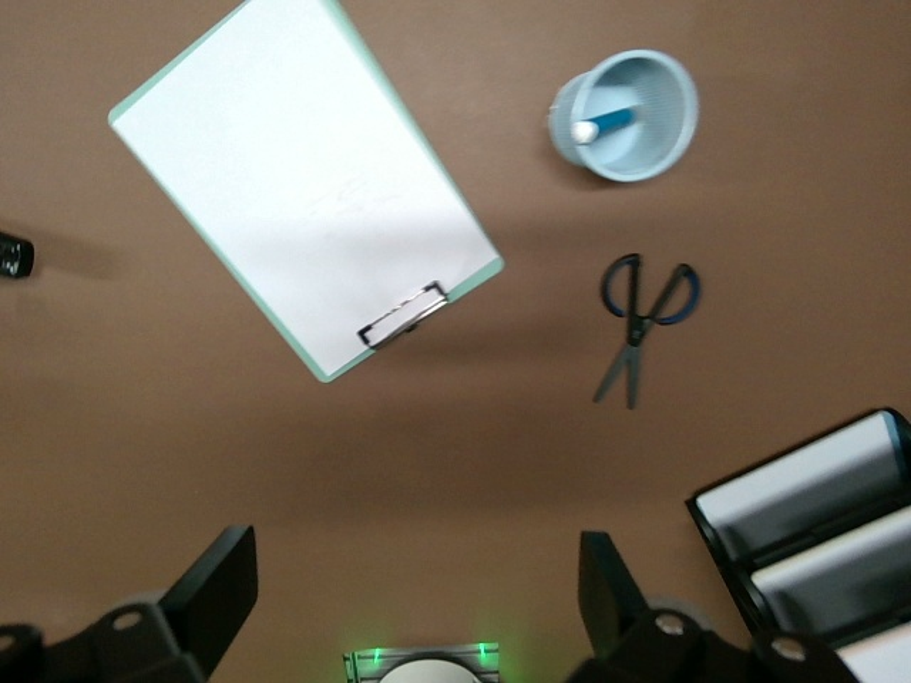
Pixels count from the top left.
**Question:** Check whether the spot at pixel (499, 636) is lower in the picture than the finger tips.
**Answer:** Yes

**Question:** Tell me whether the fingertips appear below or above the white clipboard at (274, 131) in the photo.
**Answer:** Below

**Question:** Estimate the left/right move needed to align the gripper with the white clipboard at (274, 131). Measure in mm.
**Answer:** 150 mm to the left

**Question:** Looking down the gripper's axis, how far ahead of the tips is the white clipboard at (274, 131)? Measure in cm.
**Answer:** 35.1 cm

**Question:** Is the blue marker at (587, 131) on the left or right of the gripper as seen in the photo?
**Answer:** Right

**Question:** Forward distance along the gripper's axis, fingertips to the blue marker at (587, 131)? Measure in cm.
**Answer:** 26.2 cm

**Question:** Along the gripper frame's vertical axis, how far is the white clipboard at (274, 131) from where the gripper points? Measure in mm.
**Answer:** 209 mm up

